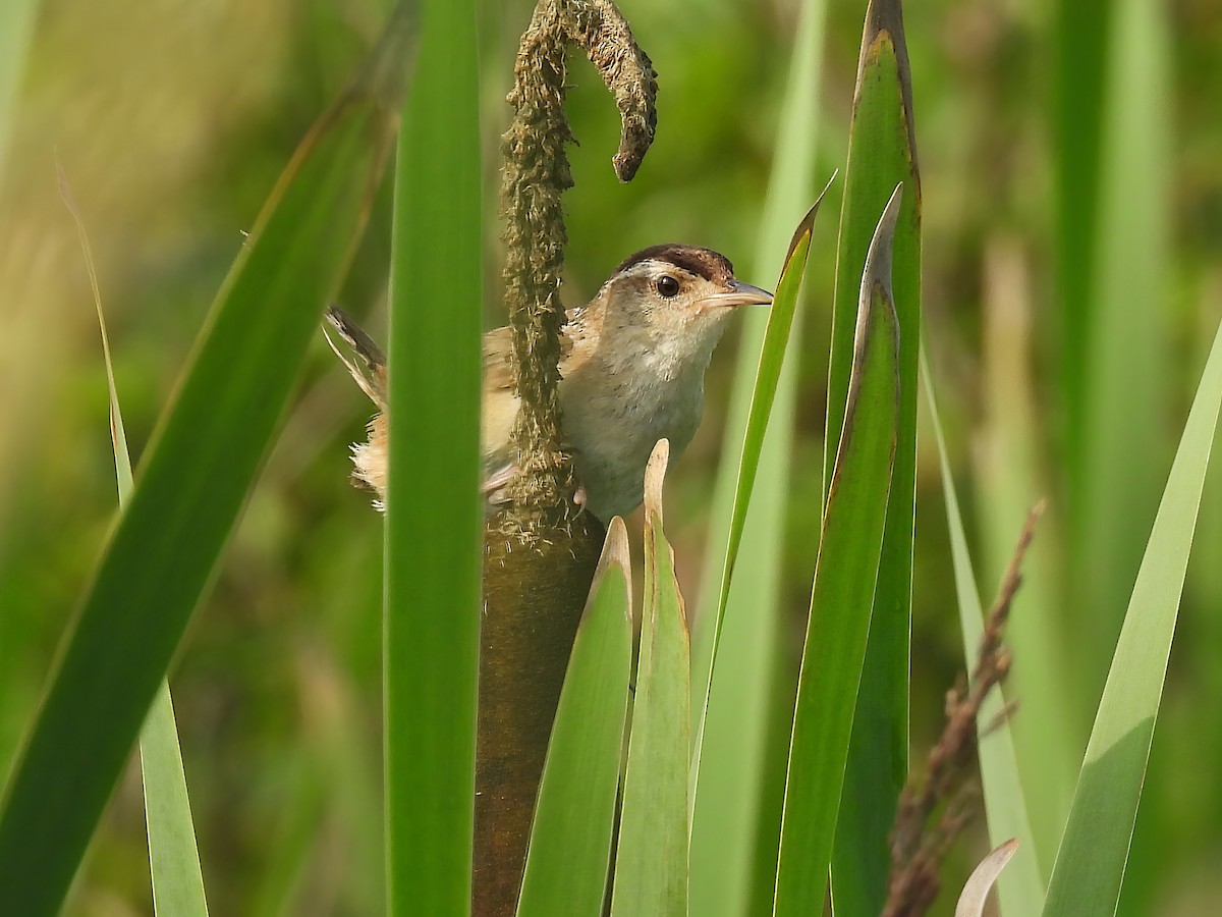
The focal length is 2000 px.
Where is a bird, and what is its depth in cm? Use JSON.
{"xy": [599, 375], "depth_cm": 35.9}
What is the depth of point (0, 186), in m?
0.215
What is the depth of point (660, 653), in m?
0.216
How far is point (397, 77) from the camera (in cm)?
19.5
